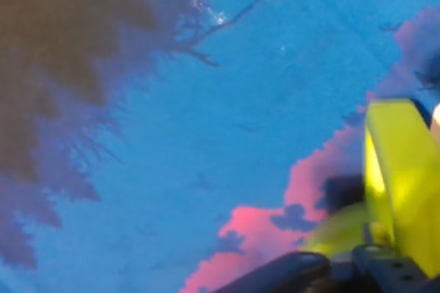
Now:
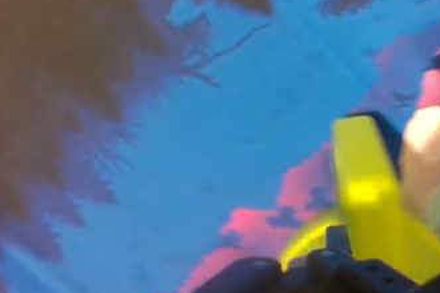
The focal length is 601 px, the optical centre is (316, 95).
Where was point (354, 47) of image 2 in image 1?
[371, 21]
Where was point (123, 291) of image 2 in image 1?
out of view
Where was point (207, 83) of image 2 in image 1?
[202, 61]
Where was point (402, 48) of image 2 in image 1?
[426, 23]
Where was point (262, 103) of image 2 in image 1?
[265, 85]
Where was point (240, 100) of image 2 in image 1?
[240, 82]
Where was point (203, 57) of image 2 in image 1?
[198, 32]
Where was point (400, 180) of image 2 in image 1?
hidden
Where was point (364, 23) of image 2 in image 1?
out of view
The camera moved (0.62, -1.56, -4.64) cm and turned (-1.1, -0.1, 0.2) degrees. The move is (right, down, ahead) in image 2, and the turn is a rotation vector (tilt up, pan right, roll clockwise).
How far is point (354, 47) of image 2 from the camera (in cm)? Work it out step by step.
In image 1: (371, 21)
Lens distortion: small
Corrected for the turn = (371, 21) rotated by (1.1, 0.1, -0.2) degrees = (372, 9)
Shift in y = 9 - 47 = -38 px
Pixels from centre = 9 - 95 = -86 px
Depth = (focal length × move down - pixels from centre × move ahead) / shift = (601 × (-1.56) - (-86) × (-4.64)) / (-38) = (-937.56 - 399.04) / (-38) = -1336.6 / (-38) = 35.2 cm
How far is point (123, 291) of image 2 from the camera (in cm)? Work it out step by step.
In image 1: out of view, so can't triangulate
Depth ≈ 37.1 cm
